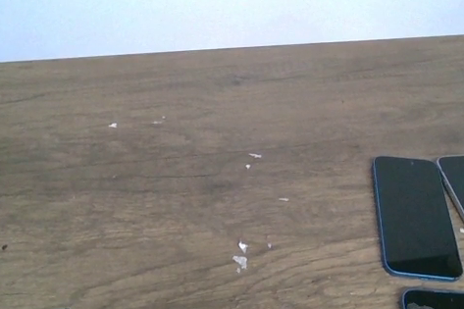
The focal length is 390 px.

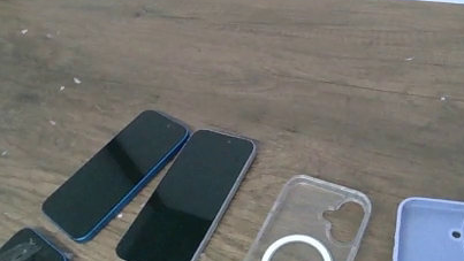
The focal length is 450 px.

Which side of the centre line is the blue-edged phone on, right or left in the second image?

left

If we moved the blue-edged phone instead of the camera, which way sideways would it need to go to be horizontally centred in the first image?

left

